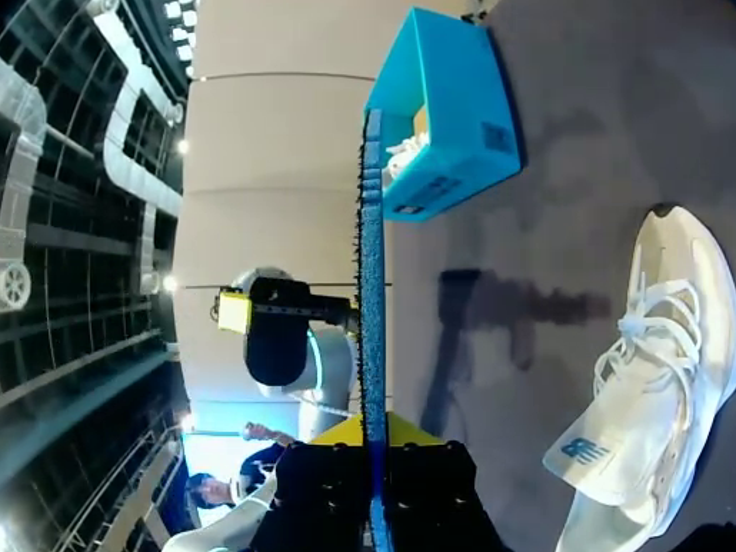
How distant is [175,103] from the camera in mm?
4754

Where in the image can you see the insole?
(372,295)

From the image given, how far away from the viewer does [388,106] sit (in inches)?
26.00

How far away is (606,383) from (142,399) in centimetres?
711.6

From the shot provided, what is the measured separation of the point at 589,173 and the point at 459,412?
45.6 centimetres

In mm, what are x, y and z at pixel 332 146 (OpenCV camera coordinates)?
(-236, -851, 1836)

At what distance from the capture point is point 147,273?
199.11 inches

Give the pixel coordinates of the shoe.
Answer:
(658, 381)

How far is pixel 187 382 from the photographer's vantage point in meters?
1.702

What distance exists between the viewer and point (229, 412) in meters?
1.778

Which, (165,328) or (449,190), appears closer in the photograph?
(449,190)

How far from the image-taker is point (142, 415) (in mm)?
4477

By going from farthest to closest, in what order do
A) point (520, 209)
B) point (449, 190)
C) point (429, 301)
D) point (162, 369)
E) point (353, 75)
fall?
1. point (162, 369)
2. point (353, 75)
3. point (429, 301)
4. point (449, 190)
5. point (520, 209)

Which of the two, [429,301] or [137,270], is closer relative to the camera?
[429,301]

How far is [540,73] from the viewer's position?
286 mm

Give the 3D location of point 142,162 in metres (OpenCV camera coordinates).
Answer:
(-4.608, -2.447, 4.558)

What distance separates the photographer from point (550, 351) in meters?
0.304

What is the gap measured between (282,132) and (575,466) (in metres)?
2.057

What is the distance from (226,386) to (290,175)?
1.457m
